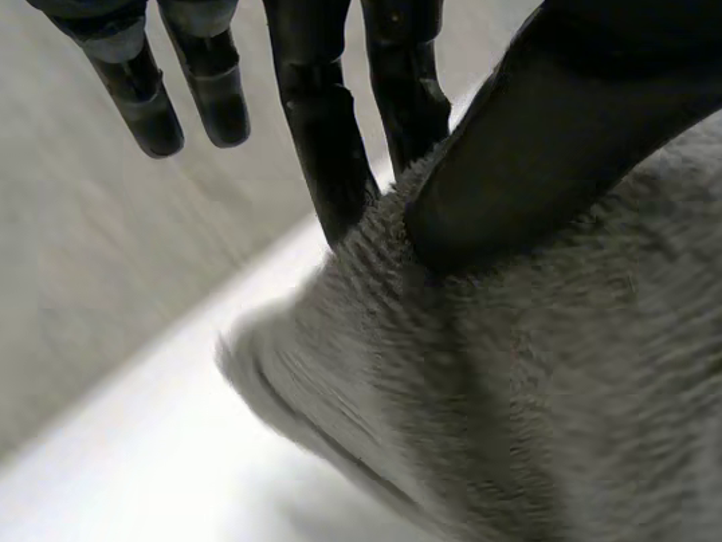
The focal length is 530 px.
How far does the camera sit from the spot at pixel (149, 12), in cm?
61.4 cm from the camera.
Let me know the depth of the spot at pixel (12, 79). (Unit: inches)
Close to 21.5 in.
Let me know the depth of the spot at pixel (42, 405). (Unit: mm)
579 mm from the camera.
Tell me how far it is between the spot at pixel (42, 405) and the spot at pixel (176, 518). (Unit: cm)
Roughly 33.2 cm.
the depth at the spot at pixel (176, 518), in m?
The camera is 0.338 m from the spot at pixel (176, 518).
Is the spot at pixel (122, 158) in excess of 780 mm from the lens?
no
